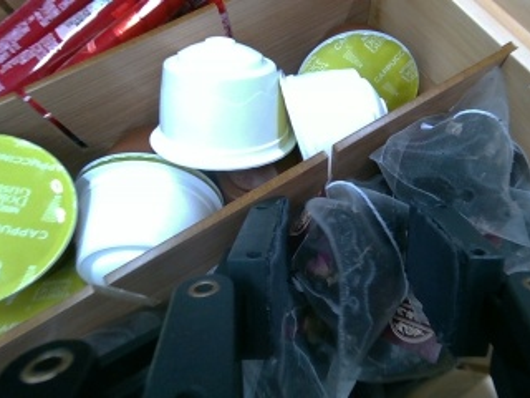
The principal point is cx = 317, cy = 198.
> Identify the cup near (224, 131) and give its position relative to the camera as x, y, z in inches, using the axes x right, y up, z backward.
(-1.2, 0.8, -4.5)
